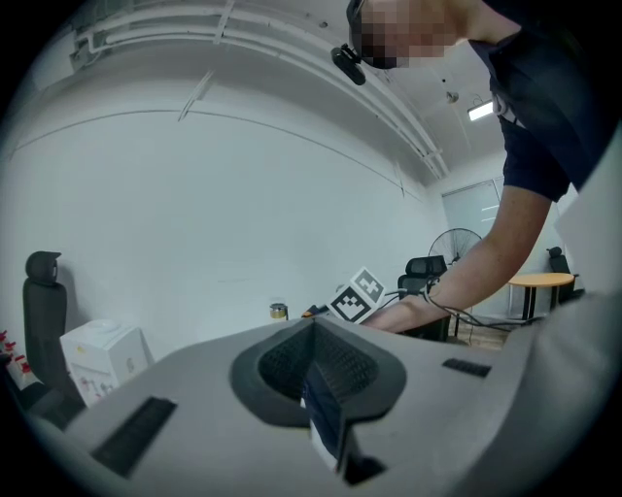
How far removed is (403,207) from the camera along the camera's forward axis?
5.640 feet

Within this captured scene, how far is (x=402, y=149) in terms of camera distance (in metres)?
2.216

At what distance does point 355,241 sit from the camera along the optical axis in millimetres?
1145

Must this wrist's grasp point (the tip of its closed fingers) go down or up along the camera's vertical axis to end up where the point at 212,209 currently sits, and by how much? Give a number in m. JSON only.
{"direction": "up", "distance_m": 0.252}

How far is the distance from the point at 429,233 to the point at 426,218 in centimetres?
26.3

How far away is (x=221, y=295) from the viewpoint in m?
0.638

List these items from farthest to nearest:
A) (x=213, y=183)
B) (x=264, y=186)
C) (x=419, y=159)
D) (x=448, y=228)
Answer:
(x=419, y=159), (x=448, y=228), (x=264, y=186), (x=213, y=183)

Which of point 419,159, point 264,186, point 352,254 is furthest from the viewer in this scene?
point 419,159

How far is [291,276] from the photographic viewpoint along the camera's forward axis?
0.839 meters

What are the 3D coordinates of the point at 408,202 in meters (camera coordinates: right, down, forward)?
(1.384, -0.649, 1.842)

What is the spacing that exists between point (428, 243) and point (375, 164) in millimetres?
1607

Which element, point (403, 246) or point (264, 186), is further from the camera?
point (403, 246)

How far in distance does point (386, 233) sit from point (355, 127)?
53.01 inches

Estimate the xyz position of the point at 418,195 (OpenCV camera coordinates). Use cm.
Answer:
(184.0, -90.3, 214.8)

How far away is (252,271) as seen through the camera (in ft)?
2.408

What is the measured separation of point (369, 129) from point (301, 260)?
210.8 cm

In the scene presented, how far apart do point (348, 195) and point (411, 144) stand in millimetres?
1517

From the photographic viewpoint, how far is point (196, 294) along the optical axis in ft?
1.899

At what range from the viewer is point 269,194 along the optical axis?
2.726ft

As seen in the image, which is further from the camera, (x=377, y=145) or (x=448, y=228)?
(x=448, y=228)

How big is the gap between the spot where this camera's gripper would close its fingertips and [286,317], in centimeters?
49.3

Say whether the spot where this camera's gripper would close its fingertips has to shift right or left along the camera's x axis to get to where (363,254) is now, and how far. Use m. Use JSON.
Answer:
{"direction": "right", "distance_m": 0.420}

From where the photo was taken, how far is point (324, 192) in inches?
41.10

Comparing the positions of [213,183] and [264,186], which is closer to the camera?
[213,183]

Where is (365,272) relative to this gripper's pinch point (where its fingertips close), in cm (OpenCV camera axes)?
(9.0, -0.7, 14.9)

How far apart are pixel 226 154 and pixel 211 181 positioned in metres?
0.201

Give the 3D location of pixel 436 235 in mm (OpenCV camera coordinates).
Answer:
(2478, -238, 2404)
